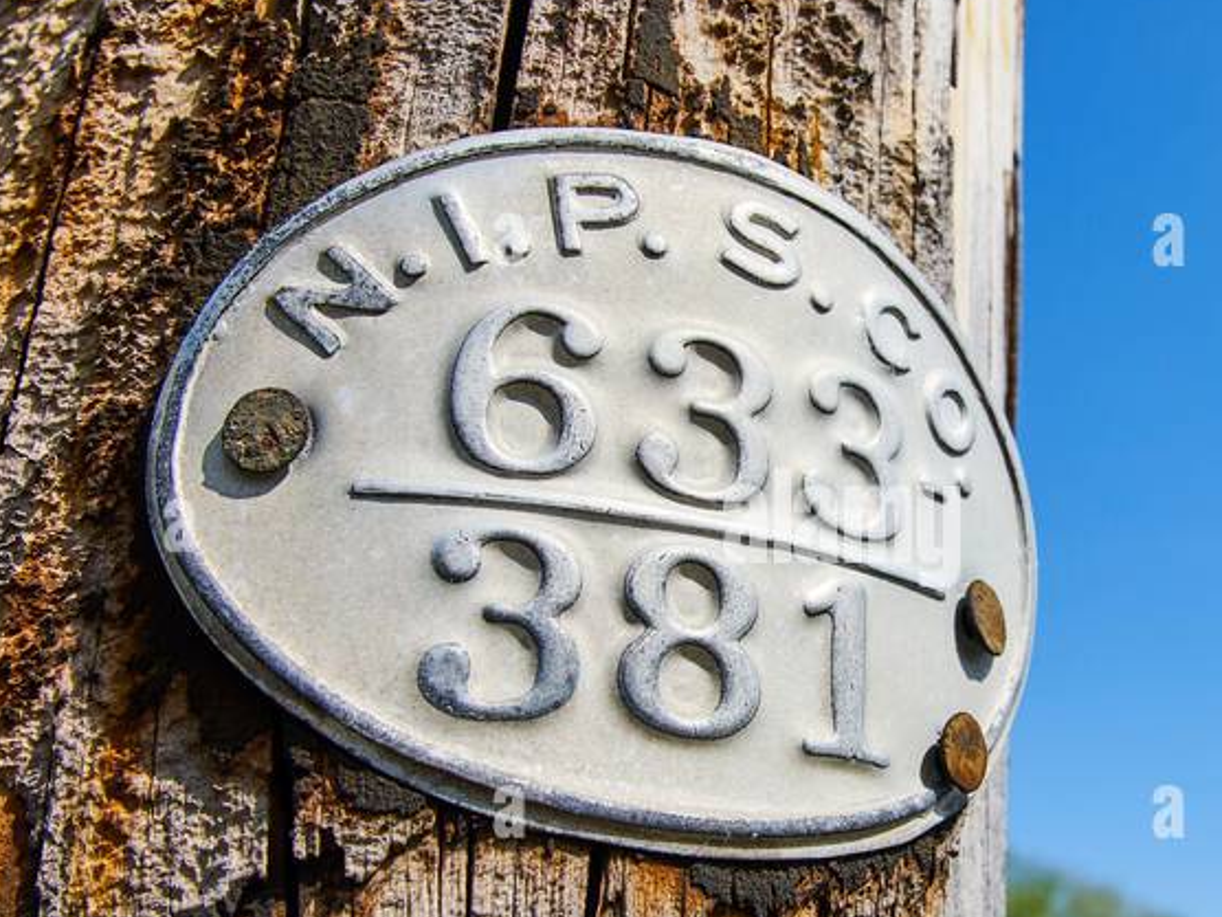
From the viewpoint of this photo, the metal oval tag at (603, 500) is 29.2cm away.
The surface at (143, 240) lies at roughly 30.4cm from the camera.
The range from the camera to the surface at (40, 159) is 31.3cm.
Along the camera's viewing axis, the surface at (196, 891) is 27.3cm out.
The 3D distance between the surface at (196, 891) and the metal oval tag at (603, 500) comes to 8.2cm.
